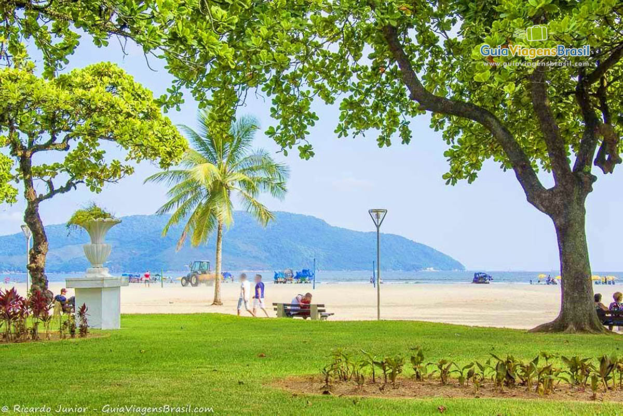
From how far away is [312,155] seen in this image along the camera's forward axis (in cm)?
1350

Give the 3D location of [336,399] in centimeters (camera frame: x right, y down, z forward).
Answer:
(21, 166, 561)

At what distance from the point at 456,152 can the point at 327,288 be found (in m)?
48.9

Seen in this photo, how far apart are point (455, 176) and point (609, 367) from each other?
1091 cm

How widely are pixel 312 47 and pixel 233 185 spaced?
1830 cm

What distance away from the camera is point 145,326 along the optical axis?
14.9m

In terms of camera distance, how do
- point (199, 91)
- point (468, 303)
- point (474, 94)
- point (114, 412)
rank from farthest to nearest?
1. point (468, 303)
2. point (474, 94)
3. point (199, 91)
4. point (114, 412)

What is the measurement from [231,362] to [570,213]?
7.53 m

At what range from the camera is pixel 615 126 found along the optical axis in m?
15.0

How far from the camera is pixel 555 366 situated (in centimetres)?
766

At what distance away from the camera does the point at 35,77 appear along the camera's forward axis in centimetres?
1568

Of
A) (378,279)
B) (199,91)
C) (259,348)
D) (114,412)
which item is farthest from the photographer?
(378,279)

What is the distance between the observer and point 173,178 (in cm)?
3016

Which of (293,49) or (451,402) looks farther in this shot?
(293,49)

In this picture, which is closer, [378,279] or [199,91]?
[199,91]

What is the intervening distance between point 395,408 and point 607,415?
5.24ft

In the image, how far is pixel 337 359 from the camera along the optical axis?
6441mm

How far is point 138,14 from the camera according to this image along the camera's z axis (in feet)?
19.4

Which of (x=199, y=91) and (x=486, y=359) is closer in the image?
(x=486, y=359)

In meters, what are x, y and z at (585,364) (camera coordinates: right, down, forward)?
(2.53, 1.45, 5.95)

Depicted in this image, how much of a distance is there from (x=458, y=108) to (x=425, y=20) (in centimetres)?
186

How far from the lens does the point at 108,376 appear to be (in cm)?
697

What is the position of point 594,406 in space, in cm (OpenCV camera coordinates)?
(228, 160, 520)
